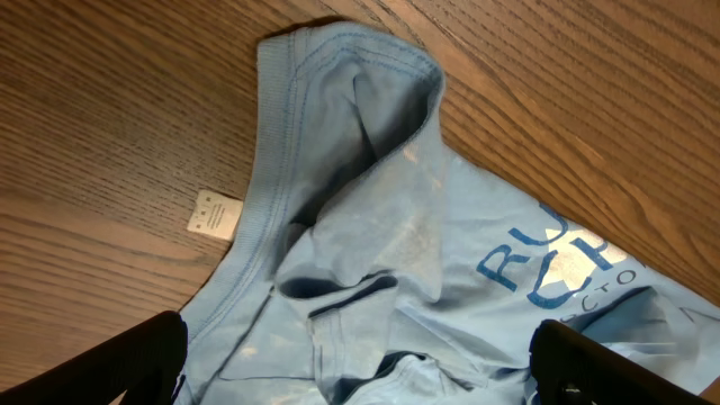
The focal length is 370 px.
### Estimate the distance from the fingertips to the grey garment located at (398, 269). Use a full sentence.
The Euclidean distance from the gripper fingertips to the grey garment is 4.5 inches.

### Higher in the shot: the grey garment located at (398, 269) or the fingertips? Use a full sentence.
The grey garment located at (398, 269) is higher in the shot.

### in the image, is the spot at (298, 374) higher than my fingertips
No.

